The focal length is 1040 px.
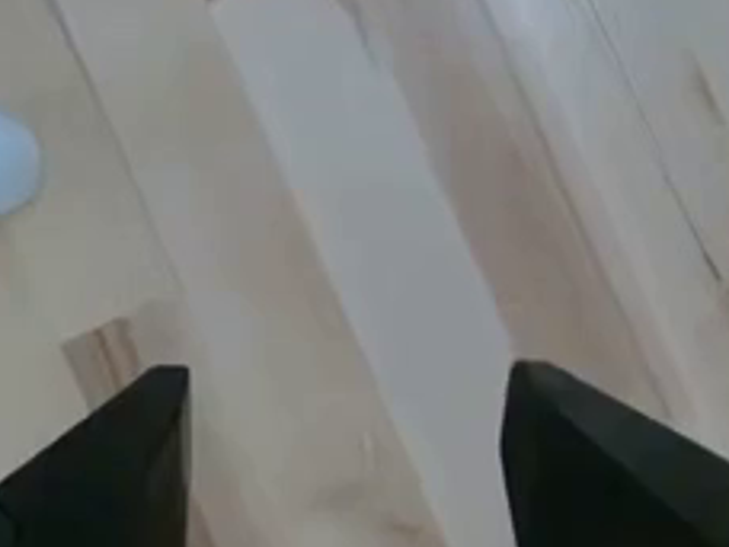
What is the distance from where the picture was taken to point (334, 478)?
0.34 metres

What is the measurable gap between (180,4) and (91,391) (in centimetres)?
12.7

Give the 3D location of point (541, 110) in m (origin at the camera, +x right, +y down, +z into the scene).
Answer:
(0.054, -0.051, 0.333)

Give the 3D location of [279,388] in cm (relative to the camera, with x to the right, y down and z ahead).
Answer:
(-2.8, 3.7, 33.4)

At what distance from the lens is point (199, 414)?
333 millimetres

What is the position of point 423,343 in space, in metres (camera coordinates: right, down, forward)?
(0.018, 0.022, 0.336)

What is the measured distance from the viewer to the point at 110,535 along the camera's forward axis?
71mm

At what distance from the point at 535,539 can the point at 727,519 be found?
0.089ft

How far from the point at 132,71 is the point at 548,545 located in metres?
0.26

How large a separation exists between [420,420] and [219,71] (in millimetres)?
128

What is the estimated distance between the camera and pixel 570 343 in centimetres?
33.8

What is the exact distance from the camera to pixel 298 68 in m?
0.33

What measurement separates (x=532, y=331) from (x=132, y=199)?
133 millimetres

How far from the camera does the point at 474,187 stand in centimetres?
33.3

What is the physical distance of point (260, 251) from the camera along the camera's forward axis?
1.085 ft

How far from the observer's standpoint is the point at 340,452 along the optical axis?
33.6 centimetres

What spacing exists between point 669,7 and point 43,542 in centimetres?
30.8

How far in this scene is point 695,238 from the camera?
1.111 ft
